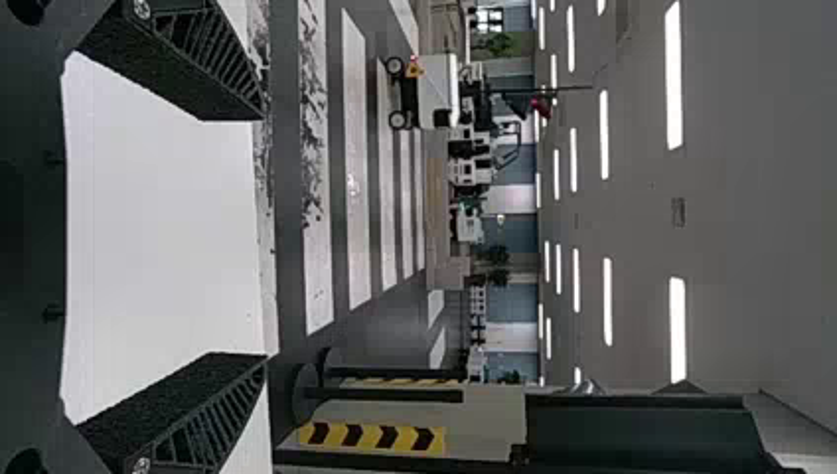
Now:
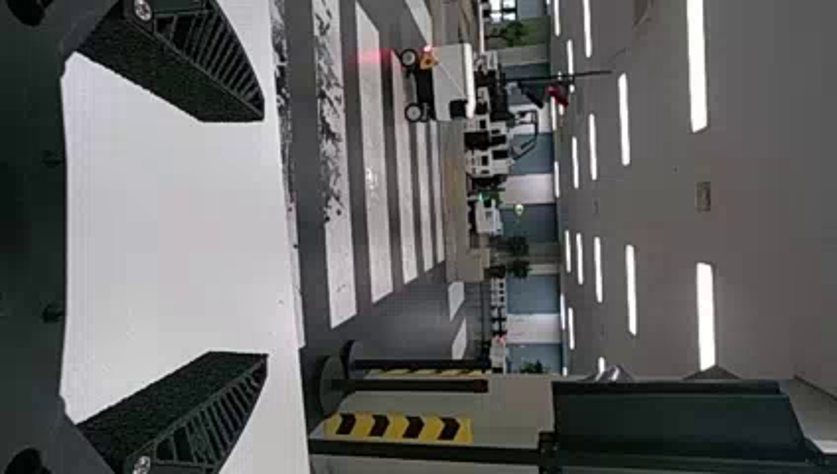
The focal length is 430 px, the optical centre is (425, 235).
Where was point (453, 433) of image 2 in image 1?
[426, 444]
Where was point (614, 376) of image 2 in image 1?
[587, 389]
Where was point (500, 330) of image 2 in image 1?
[478, 339]
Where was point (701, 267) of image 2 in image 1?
[674, 281]
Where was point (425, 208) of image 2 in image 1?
[406, 216]
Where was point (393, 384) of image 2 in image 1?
[368, 392]
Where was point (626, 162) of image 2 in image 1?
[606, 176]
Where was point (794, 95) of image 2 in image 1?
[763, 119]
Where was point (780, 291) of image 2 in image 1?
[748, 307]
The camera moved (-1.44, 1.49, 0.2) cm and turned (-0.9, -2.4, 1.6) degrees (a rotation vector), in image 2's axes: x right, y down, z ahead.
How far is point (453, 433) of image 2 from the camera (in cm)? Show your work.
Same point in image 1: (426, 444)
Lens distortion: small
With the camera's turn undone = (426, 444) rotated by (0.9, 2.4, -1.6) degrees = (450, 436)
Shift in x = 450 - 453 = -3 px, too small to triangulate
Depth: about 220.2 cm
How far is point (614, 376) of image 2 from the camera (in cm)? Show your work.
Same point in image 1: (587, 389)
Lens distortion: small
With the camera's turn undone = (587, 389) rotated by (0.9, 2.4, -1.6) degrees = (611, 379)
Shift in x = 611 - 614 = -3 px, too small to triangulate
Depth: about 162.6 cm
